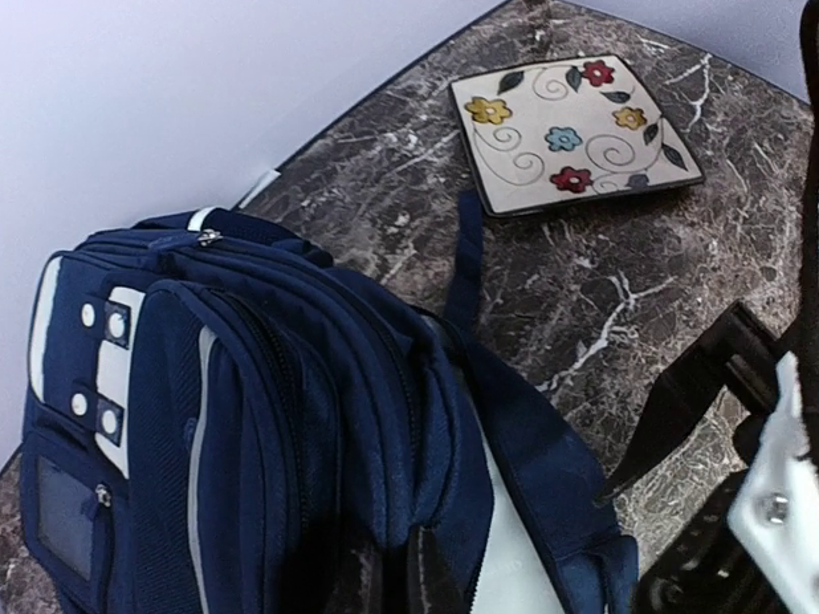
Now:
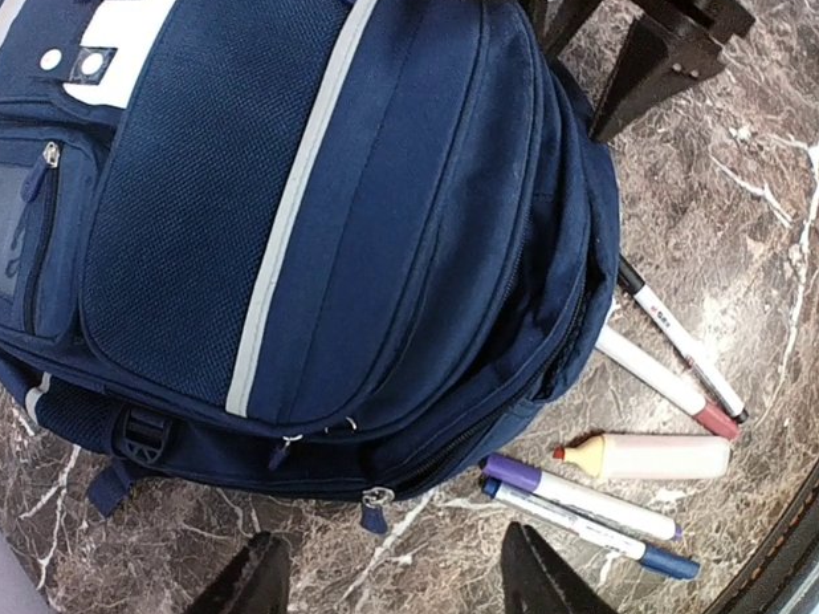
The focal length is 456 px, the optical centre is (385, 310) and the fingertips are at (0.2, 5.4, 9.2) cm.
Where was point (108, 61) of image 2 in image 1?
[120, 424]
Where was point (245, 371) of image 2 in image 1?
out of view
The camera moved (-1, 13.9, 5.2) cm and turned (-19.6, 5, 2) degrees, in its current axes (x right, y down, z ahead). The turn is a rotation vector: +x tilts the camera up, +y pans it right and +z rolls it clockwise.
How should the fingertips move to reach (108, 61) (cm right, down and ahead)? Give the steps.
Same point in image 1: (120, 424)
Lens distortion: too large to triangulate
Estimated depth: about 18.5 cm
Right of the camera: about -14.7 cm
Down from the camera: about -13.2 cm
From the fingertips = (right, down, depth) - fingertips = (-14.7, -13.2, 18.5) - (0.2, 5.4, 9.2) = (-14.9, -18.6, 9.3) cm
Would closing now pinch that exact spot? no
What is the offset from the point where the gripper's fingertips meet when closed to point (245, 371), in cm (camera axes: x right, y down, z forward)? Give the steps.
Same point in image 1: out of view, so can't triangulate
Estimated depth: about 17.9 cm
Right of the camera: about -5.7 cm
Down from the camera: about 2.5 cm
From the fingertips = (right, down, depth) - fingertips = (-5.7, 2.5, 17.9) - (0.2, 5.4, 9.2) = (-5.9, -2.9, 8.7) cm
Would closing now pinch that exact spot? no
